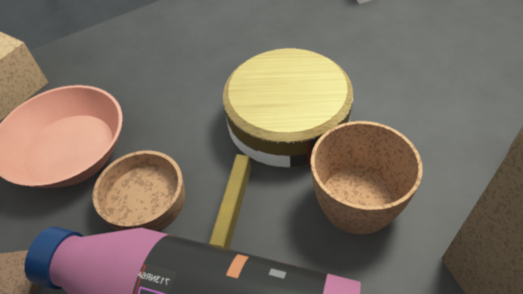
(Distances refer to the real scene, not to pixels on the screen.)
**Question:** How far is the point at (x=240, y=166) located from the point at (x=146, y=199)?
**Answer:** 6.3 cm

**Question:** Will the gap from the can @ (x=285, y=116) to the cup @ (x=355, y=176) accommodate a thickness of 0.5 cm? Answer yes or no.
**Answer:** Yes

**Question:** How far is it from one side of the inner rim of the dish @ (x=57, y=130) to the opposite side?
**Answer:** 8.2 cm

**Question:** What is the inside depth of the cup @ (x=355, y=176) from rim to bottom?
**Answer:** 3.7 cm

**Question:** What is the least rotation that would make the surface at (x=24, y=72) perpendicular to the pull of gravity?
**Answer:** 90°

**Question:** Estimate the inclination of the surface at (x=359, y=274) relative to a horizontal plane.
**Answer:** 0°

